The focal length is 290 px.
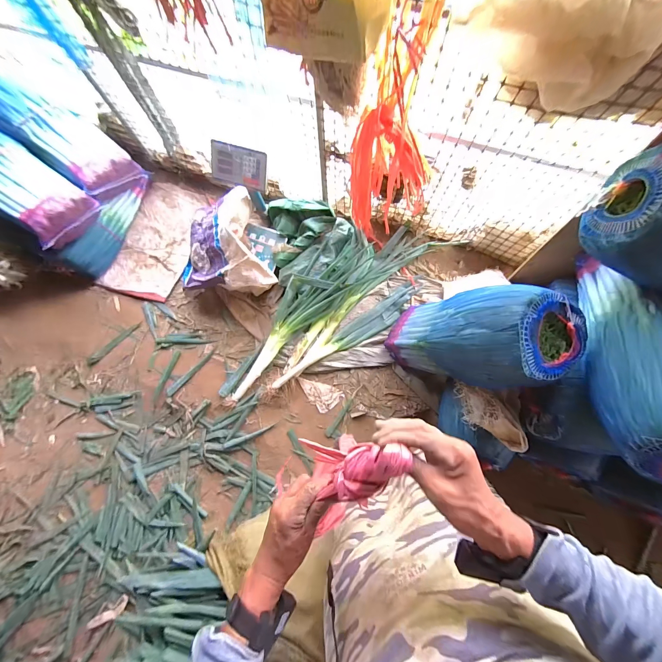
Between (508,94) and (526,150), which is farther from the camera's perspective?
(526,150)

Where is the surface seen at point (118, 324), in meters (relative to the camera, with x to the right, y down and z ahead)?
(-0.997, -0.032, 1.360)

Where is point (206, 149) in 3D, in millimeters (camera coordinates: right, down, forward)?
(-539, -783, 1254)

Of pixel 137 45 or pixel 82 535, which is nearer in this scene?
pixel 137 45

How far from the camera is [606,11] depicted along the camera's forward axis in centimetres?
46.3

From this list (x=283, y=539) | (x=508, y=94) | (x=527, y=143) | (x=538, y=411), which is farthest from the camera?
(x=538, y=411)

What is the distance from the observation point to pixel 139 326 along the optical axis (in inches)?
53.72

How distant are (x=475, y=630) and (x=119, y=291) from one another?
5.346 ft

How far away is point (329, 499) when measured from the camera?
1.278ft

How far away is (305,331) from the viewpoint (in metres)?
1.298

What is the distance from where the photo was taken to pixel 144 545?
1.160 meters

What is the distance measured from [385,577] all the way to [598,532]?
1.111 metres

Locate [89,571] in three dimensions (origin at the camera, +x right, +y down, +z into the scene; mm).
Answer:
(-962, 960, 1155)

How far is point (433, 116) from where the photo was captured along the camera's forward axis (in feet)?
2.629

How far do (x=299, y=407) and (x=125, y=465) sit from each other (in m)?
0.796

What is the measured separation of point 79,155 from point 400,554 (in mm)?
1736

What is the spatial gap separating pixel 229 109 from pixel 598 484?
1801 mm

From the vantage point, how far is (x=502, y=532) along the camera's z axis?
292 millimetres

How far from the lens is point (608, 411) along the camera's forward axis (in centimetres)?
64.7

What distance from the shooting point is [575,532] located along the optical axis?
1084 mm

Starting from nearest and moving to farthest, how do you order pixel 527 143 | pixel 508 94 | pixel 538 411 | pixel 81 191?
pixel 508 94 → pixel 527 143 → pixel 538 411 → pixel 81 191

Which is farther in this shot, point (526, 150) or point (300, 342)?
point (300, 342)

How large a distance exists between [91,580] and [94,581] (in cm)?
1.7
